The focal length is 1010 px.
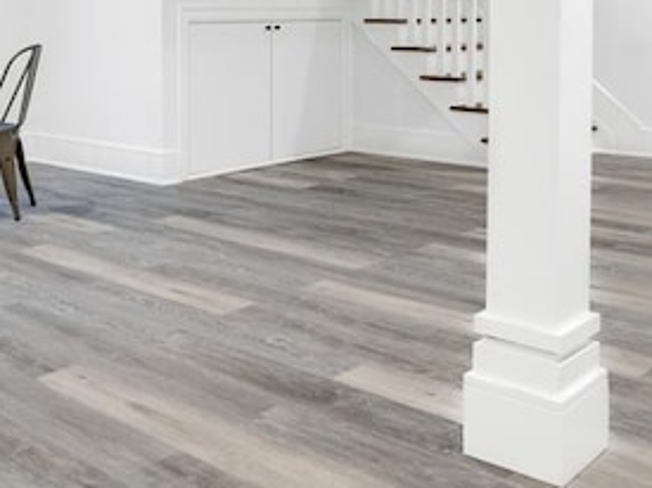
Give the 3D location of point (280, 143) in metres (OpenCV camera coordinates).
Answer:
(-0.31, -0.70, 6.96)

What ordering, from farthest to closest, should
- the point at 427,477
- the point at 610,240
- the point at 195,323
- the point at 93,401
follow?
the point at 610,240 → the point at 195,323 → the point at 93,401 → the point at 427,477

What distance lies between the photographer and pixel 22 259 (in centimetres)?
431

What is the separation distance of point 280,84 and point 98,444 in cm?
465

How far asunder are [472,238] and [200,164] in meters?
2.31

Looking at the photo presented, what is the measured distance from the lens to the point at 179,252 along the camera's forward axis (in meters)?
4.43

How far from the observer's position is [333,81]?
7.30 metres

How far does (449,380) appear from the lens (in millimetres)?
2893

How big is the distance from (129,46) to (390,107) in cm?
199

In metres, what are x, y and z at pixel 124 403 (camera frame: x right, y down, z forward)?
(-0.54, 0.42, 2.75)

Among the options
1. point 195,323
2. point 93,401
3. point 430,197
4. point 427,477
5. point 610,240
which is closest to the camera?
point 427,477

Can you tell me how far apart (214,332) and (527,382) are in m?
1.31

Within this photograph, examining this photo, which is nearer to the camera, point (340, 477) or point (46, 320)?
point (340, 477)

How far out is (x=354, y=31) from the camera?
730cm

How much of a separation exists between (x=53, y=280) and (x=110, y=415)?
56.2 inches

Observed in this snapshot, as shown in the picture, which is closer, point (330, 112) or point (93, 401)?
point (93, 401)

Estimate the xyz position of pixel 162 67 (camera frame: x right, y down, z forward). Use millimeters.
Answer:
(-993, -1073, 6049)

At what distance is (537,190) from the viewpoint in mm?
2253

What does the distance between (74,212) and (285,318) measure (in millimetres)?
2223

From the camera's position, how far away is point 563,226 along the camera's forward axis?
2.26 meters

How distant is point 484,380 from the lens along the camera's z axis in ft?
7.82

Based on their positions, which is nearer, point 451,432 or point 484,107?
point 451,432

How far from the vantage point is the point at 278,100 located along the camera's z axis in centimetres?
688
